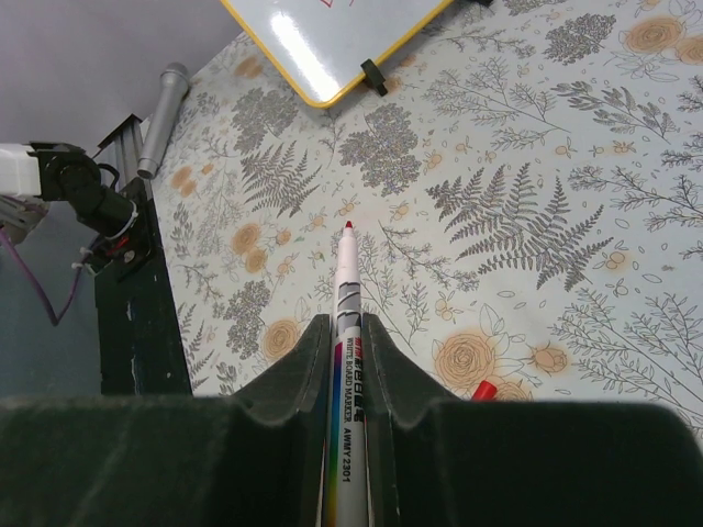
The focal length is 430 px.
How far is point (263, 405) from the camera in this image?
75mm

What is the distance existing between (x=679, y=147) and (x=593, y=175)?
0.183ft

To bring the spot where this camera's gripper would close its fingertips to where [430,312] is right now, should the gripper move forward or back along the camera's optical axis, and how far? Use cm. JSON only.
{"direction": "forward", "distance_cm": 18.9}

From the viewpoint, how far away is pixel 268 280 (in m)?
0.442

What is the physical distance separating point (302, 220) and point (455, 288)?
192 millimetres

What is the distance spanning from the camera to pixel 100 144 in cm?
83.6

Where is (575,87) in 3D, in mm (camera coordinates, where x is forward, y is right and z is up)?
(369, 192, 156)

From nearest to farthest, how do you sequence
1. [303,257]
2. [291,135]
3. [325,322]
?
[325,322] → [303,257] → [291,135]

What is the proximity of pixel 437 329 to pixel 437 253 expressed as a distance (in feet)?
0.222

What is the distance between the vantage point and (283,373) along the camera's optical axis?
0.093m

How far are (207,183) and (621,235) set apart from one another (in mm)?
490

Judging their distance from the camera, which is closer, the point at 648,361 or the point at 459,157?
the point at 648,361

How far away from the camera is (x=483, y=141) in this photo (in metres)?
0.389

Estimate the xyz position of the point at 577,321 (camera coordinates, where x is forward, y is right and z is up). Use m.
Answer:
(0.283, 0.149, -0.035)

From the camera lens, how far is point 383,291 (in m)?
0.367

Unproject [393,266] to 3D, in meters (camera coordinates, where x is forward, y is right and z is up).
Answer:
(0.375, 0.036, 0.002)

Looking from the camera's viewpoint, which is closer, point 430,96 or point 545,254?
point 545,254

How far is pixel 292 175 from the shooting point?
1.649 ft

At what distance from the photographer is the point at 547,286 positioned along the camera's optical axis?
11.94 inches

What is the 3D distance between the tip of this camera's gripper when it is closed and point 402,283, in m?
0.217

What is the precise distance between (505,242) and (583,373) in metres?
0.112

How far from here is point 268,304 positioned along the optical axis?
426 millimetres

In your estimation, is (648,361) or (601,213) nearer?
(648,361)

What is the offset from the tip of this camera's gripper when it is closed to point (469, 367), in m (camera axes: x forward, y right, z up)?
(0.154, 0.084, -0.051)

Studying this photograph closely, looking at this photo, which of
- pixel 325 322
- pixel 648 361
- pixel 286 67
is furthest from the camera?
pixel 286 67

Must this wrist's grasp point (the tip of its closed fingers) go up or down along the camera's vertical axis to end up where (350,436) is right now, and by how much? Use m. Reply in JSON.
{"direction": "down", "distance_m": 0.021}

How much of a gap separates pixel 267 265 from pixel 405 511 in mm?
410
